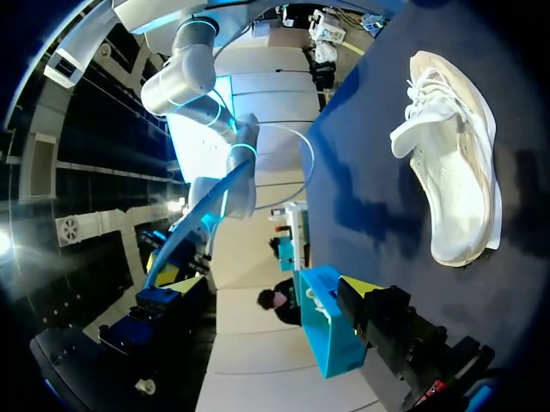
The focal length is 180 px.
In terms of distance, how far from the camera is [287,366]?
1.520m

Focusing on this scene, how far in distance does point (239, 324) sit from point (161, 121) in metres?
5.812

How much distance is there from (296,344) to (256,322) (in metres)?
0.723

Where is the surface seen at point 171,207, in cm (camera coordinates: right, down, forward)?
(-323.2, -9.8, 513.2)

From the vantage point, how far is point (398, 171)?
304 millimetres

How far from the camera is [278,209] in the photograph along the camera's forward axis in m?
2.139

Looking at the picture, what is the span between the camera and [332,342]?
1.238ft

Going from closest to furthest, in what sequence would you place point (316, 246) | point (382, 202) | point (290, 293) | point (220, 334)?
point (382, 202), point (316, 246), point (290, 293), point (220, 334)

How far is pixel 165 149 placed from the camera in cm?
475.9

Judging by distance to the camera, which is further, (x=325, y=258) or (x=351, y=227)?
(x=325, y=258)

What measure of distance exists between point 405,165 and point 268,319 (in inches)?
107.31

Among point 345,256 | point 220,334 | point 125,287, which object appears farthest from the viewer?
point 125,287

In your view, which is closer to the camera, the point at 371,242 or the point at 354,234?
the point at 371,242

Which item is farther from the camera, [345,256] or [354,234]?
[345,256]

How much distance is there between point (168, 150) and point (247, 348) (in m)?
5.642

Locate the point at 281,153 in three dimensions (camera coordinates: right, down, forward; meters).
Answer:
(0.102, -0.721, 2.214)

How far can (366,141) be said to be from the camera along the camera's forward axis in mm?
399

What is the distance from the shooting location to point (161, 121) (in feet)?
14.403

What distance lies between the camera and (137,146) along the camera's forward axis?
3.563m

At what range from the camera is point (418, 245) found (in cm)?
25.8

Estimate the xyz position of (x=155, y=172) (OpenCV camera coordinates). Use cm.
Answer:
(-340.2, -110.3, 435.6)

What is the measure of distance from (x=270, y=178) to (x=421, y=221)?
2.117m

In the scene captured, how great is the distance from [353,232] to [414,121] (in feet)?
1.578
